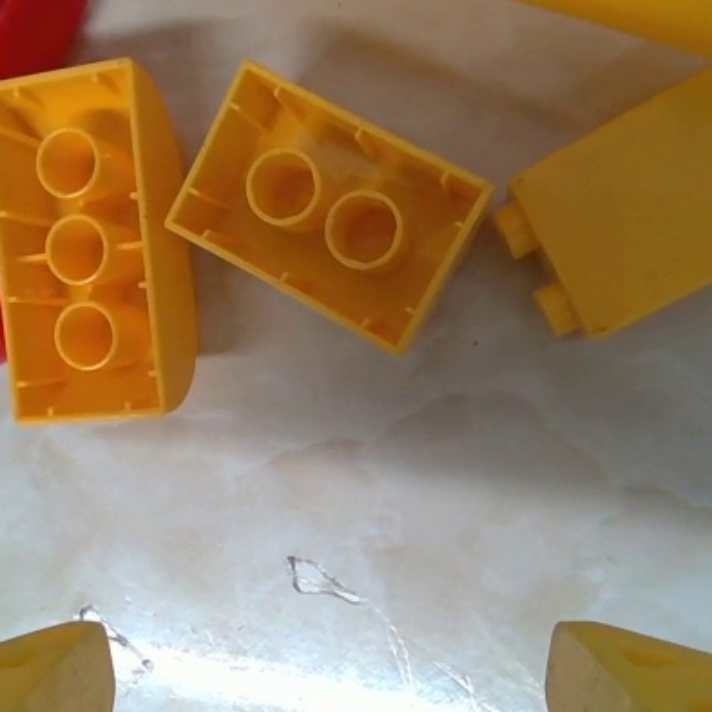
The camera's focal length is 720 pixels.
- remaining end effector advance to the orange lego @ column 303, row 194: 0.062 m
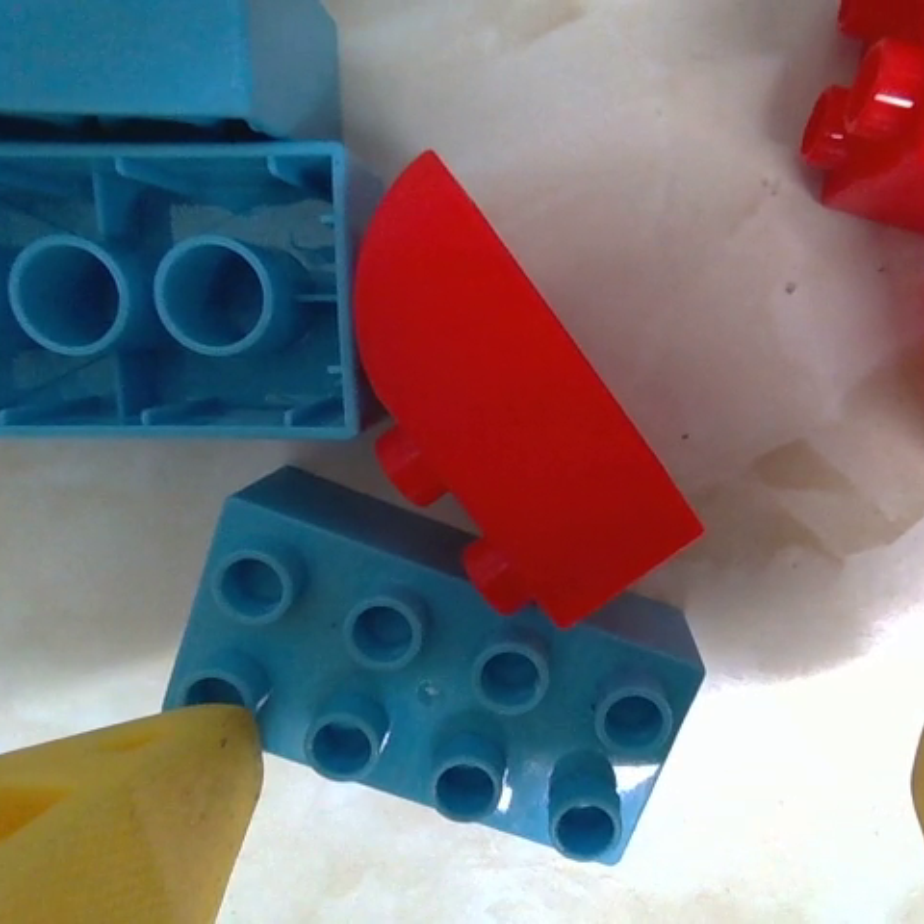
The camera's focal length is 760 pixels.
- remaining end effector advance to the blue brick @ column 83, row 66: 0.010 m
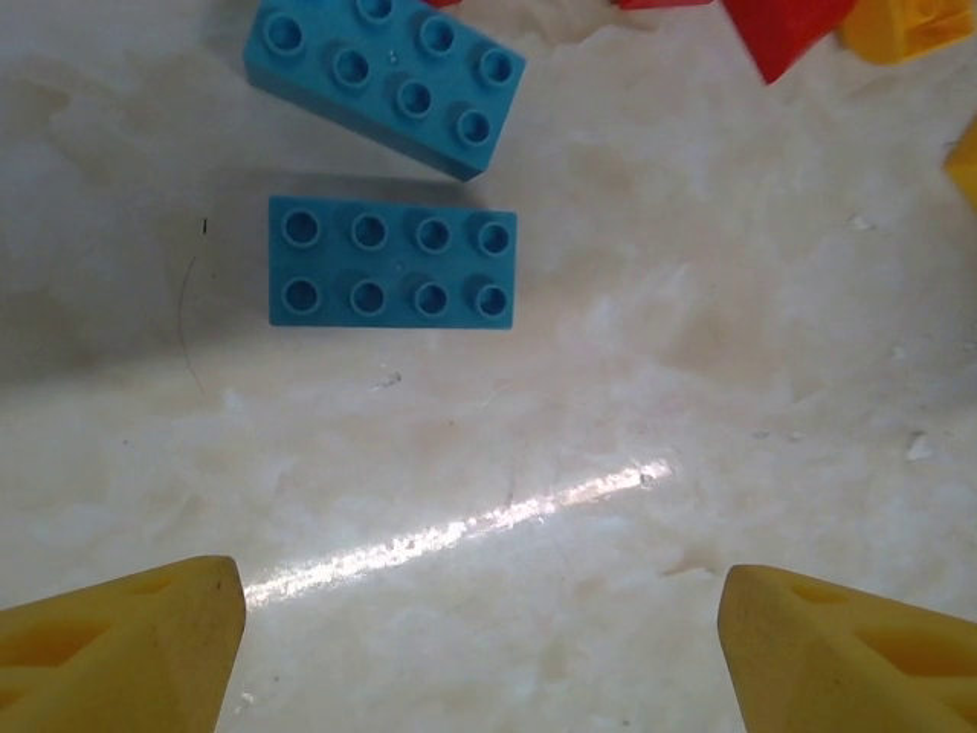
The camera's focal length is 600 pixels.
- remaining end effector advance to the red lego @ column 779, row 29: 0.139 m
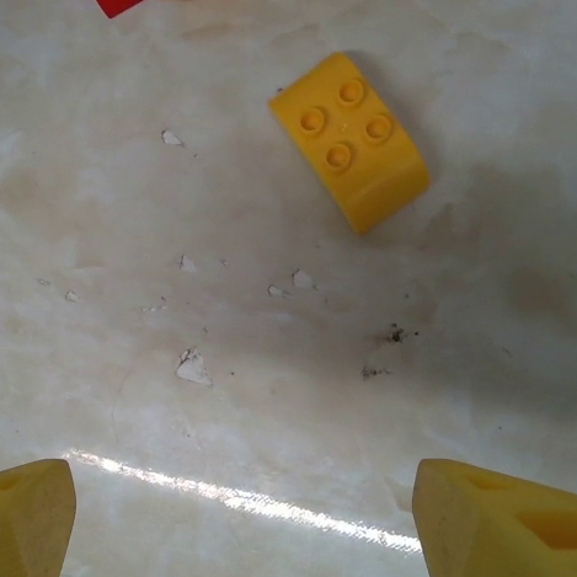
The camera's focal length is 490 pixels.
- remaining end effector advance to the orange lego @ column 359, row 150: 0.103 m
